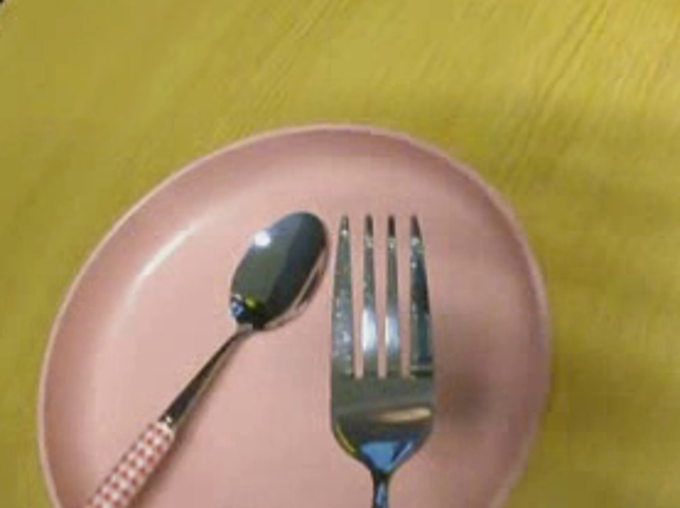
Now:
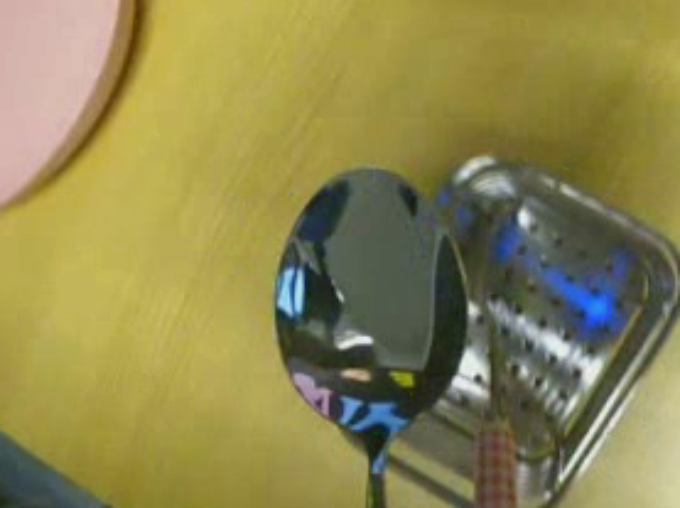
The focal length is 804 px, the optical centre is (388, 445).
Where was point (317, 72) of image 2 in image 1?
out of view
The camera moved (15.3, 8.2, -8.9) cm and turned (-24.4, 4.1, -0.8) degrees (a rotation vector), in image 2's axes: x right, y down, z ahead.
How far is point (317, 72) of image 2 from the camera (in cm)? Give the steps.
Same point in image 1: out of view, so can't triangulate
Depth ≈ 31.0 cm
